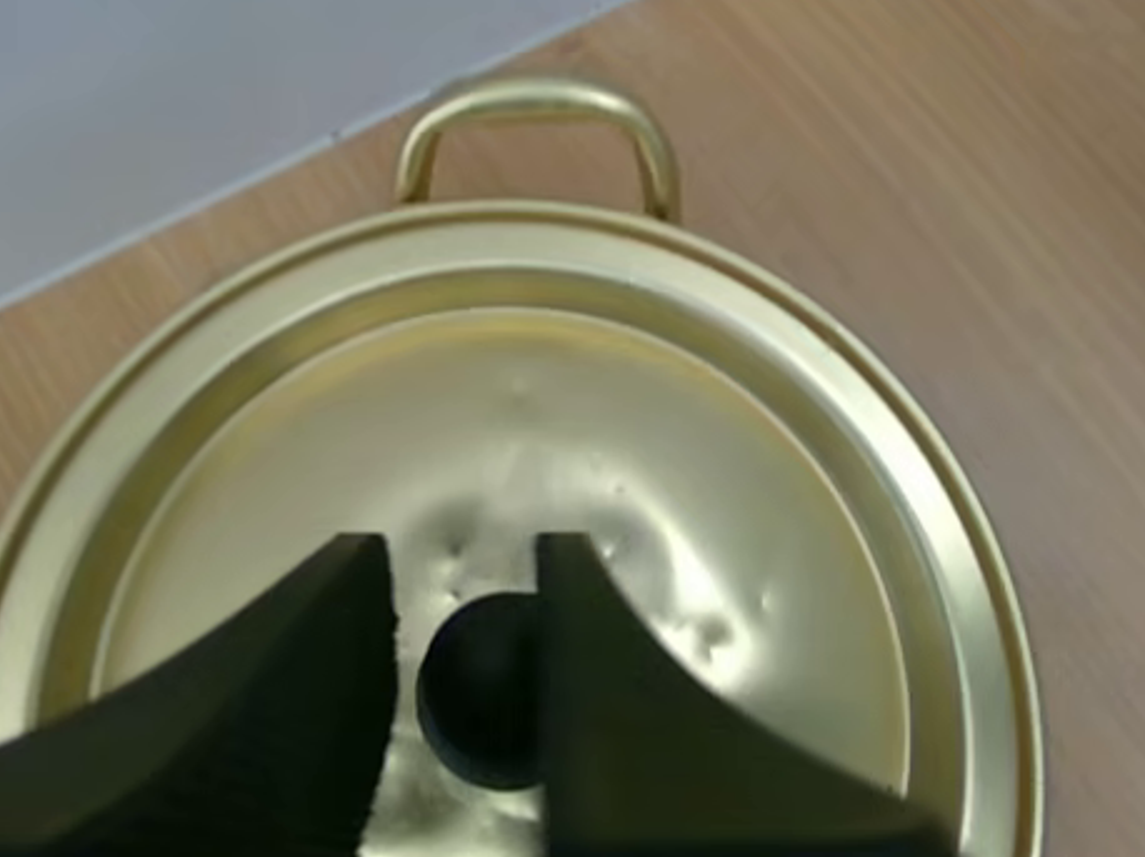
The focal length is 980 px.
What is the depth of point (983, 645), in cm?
16.0
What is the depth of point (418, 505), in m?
0.164
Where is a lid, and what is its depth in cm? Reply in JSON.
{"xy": [458, 381], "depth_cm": 17.3}
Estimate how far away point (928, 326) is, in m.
0.260
